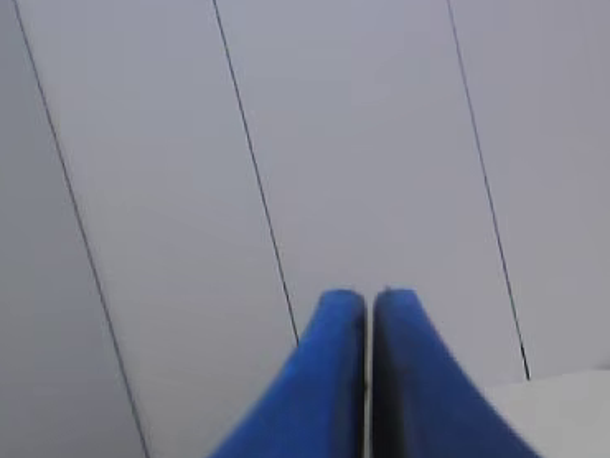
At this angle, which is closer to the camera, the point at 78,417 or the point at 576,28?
the point at 576,28

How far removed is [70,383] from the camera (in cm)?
146.8

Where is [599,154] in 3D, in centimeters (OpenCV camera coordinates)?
(50.9, -12.8, 137.4)

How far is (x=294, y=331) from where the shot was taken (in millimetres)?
1533

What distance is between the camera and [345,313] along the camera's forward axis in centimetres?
10.9

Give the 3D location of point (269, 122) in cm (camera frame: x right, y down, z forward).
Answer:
(-6.4, -18.9, 143.8)

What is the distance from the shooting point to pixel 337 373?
95mm

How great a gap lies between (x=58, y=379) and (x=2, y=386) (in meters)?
0.123

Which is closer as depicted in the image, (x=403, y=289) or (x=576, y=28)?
(x=576, y=28)

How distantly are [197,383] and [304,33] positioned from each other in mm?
681

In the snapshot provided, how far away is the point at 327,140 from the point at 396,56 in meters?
0.194

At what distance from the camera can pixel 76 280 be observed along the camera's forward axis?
151.2 cm

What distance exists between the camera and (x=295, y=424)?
8.5cm

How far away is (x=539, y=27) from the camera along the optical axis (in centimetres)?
132.7

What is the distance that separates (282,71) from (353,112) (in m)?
0.145

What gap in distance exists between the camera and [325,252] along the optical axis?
1.494 metres

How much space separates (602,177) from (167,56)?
0.793m

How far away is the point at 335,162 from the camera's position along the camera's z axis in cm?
144.2

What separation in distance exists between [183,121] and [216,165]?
3.89 inches

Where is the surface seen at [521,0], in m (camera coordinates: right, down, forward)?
(0.365, -0.383, 1.318)

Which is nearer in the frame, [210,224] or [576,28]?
[576,28]
